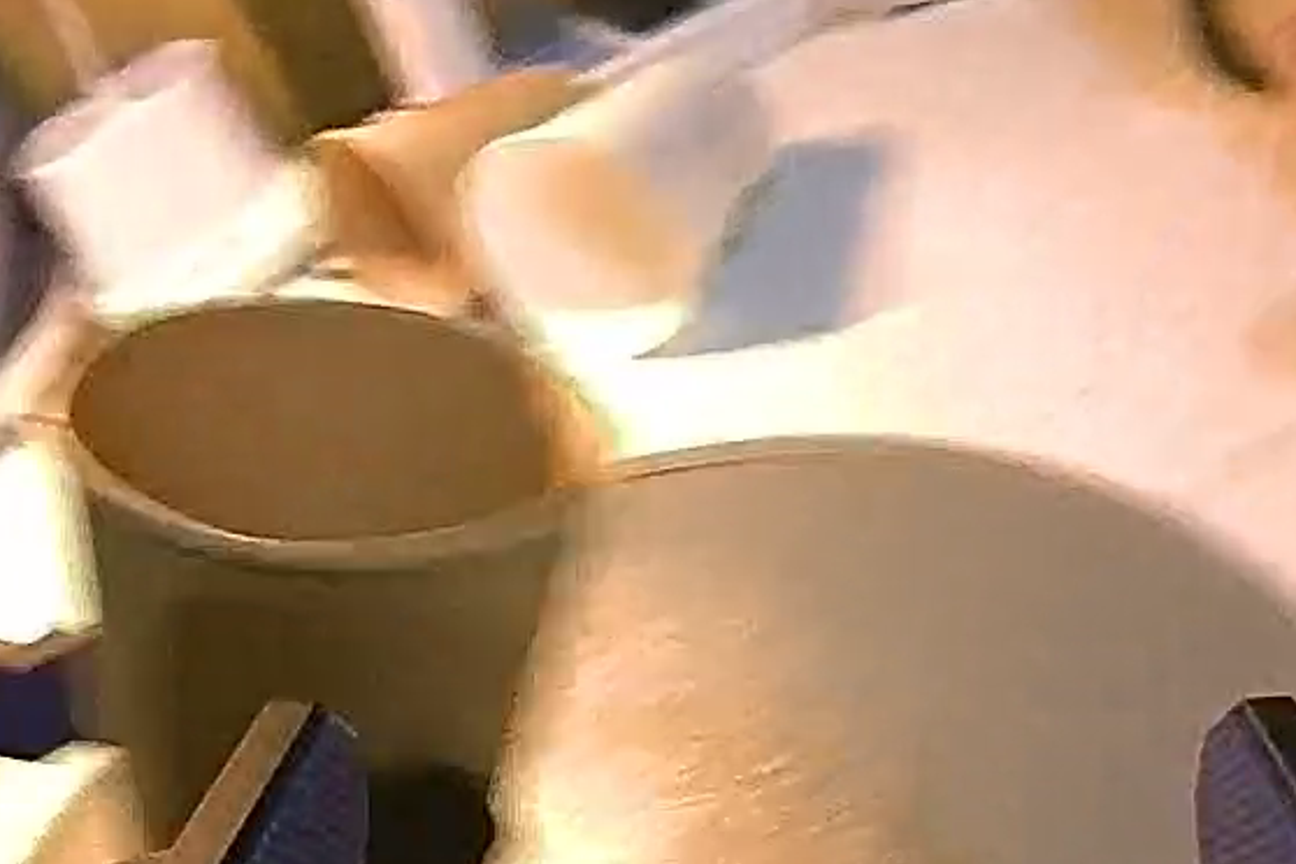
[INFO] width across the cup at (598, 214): 3.7 inches
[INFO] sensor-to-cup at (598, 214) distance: 16.0 inches
